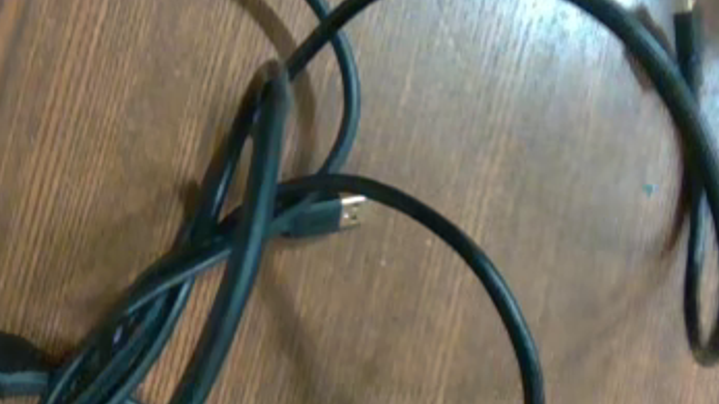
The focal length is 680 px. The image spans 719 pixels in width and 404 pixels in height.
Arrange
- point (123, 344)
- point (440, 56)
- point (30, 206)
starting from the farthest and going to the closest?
1. point (440, 56)
2. point (30, 206)
3. point (123, 344)

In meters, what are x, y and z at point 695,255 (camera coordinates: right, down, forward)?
(0.127, 0.021, 0.260)

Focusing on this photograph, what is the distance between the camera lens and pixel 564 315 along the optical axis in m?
0.252

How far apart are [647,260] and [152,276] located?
182 mm

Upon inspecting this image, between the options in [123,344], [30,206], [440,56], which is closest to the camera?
[123,344]

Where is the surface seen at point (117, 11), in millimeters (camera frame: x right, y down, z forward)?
(-84, -65, 230)

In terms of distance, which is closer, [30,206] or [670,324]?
[30,206]

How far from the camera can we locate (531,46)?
256mm

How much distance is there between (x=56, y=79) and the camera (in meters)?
0.225

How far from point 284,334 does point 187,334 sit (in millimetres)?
33

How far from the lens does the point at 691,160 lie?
0.870 ft

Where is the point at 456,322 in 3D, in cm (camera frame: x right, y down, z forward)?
(3.5, 4.4, 24.5)

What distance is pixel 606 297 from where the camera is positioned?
256 millimetres

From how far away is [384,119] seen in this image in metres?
0.244

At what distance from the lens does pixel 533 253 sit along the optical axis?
0.825 ft

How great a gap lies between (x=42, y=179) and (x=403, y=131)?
0.412ft

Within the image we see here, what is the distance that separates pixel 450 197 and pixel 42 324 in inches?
5.83

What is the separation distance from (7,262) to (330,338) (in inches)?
4.42

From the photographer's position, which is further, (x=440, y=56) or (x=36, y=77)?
(x=440, y=56)

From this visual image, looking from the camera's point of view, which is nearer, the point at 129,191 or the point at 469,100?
the point at 129,191

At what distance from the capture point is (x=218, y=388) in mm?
228

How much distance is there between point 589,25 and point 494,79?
0.145 ft

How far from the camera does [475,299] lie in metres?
0.246
